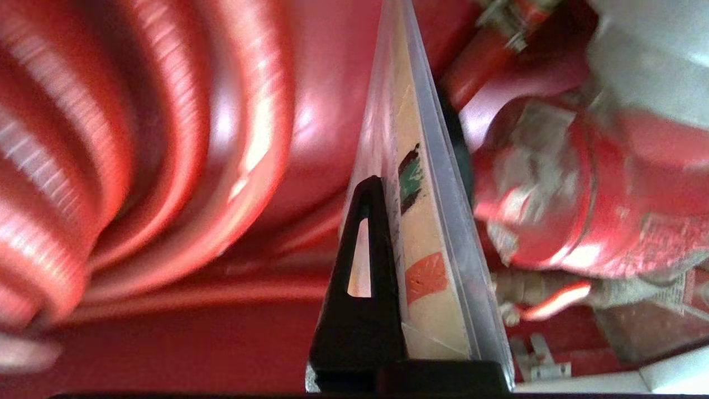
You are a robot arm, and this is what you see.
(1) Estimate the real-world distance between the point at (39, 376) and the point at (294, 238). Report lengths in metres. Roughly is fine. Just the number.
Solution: 0.23
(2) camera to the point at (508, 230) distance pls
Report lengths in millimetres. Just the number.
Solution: 192
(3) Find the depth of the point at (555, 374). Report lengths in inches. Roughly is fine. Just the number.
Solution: 13
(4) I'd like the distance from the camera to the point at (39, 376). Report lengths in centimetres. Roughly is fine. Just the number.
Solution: 28
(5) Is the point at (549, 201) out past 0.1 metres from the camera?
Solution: Yes
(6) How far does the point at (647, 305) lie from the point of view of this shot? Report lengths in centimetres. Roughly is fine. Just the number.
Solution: 33
